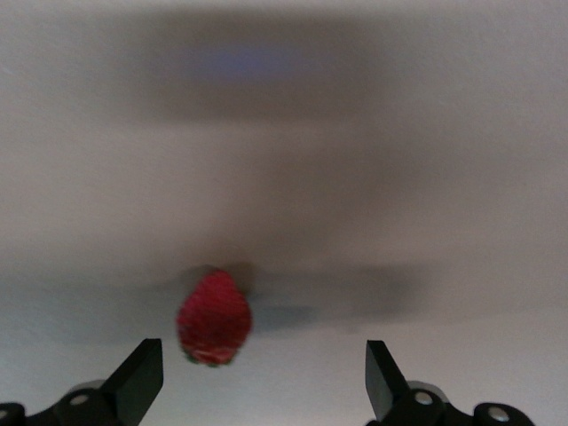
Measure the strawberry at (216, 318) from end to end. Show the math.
Actual size ≈ 3.4 cm
Edges: (188, 355), (238, 291)
Size in the image = sqrt((238 - 188)^2 + (355 - 291)^2) = 81 px
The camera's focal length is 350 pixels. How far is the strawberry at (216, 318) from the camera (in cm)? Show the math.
Distance from the camera = focal length * actual size / size in the image = 350 * 3.4 / 81 = 14.7 cm
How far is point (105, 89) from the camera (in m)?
0.11
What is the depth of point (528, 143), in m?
0.13
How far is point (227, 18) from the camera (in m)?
0.10
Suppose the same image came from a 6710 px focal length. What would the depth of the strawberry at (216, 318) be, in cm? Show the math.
Distance from the camera = focal length * actual size / size in the image = 6710 * 3.4 / 81 = 281.7 cm
